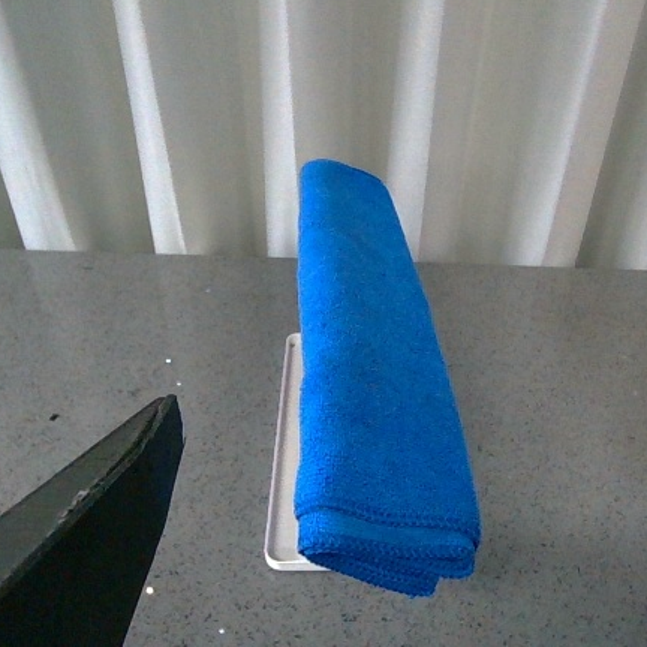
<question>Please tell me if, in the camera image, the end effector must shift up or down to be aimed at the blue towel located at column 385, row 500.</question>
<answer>Down</answer>
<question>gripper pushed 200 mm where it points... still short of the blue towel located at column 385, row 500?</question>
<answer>No</answer>
